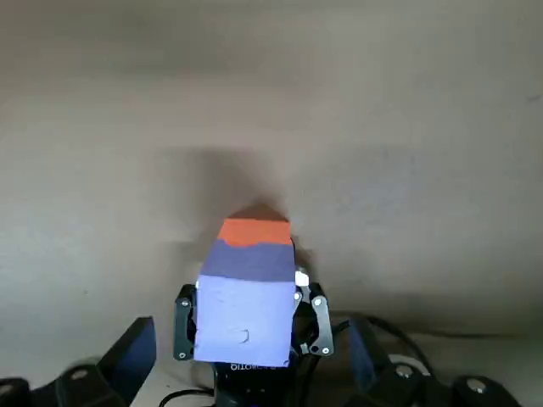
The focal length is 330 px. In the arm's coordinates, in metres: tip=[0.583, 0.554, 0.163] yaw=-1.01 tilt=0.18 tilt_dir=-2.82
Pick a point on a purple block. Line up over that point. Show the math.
Purple block: at (243, 317)
Where the gripper would land: (262, 271)
Gap right in the image ≈ -0.010 m
Gap up in the image ≈ -0.023 m
Image right, in the arm's axes = (cos(yaw), sin(yaw)) = (cos(-1.01), sin(-1.01)) = (0.532, -0.847)
Image up, in the arm's axes = (-sin(yaw), cos(yaw)) = (0.847, 0.532)
Move = gap right × image right + gap up × image up = -0.010 × (0.532, -0.847) + (-0.023) × (0.847, 0.532) = (-0.025, -0.004) m
Goal = tip + move = (0.583, 0.554) + (-0.025, -0.004) = (0.558, 0.550) m
Length of the move = √((-0.025)² + (-0.004)²) = 0.025 m
Lined up to begin with (within 0.02 m)? 0.025 ≥ 0.02, so no
